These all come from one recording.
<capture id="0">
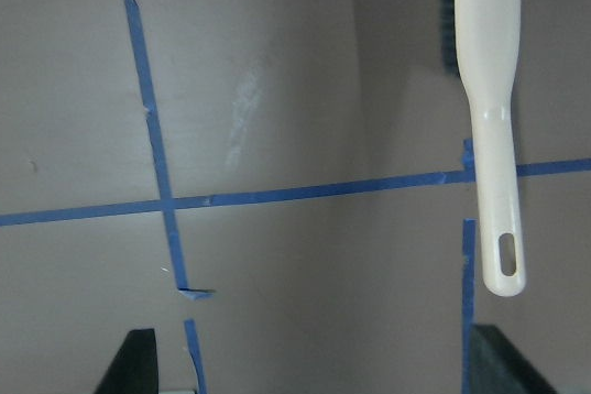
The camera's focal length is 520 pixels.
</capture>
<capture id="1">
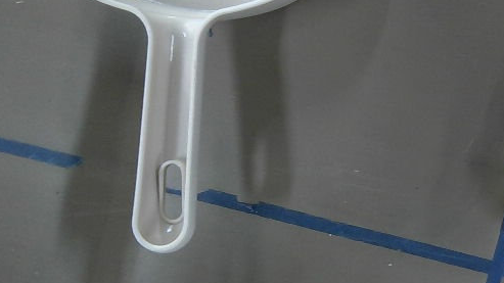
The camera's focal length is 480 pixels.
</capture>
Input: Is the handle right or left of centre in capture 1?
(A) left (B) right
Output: A
